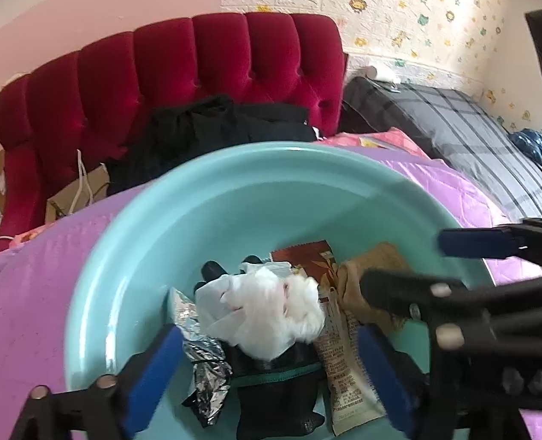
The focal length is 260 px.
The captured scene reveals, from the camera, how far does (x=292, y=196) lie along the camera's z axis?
0.21 metres

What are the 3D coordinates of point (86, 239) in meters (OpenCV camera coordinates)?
(-0.198, 0.014, 0.232)

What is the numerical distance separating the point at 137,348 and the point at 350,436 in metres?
0.17

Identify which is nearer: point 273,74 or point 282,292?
point 282,292

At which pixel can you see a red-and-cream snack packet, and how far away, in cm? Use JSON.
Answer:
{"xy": [343, 380], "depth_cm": 15.4}

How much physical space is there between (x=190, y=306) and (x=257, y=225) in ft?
0.28

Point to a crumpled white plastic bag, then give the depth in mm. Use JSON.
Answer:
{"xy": [268, 312], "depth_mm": 131}

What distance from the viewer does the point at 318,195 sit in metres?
0.21

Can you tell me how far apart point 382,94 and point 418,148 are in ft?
2.32

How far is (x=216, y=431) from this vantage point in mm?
139

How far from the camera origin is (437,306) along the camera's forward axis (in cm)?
7.3

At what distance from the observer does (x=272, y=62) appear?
764mm

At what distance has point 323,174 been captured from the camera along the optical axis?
0.664ft

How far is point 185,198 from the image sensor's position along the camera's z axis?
0.576 feet

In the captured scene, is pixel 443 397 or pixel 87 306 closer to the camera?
pixel 443 397

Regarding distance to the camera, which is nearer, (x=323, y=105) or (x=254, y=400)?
(x=254, y=400)

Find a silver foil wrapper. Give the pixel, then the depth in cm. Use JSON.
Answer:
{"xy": [204, 367], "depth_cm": 15.3}

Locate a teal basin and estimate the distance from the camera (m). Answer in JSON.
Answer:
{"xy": [195, 218], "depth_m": 0.186}

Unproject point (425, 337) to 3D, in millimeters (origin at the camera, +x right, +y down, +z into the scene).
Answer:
(128, 91, 172)

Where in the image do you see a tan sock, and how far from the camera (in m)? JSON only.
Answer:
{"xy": [352, 283], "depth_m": 0.167}

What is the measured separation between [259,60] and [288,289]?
83.7cm

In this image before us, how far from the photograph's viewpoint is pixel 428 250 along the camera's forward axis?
17.8cm

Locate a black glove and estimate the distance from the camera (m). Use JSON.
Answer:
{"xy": [277, 401], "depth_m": 0.130}
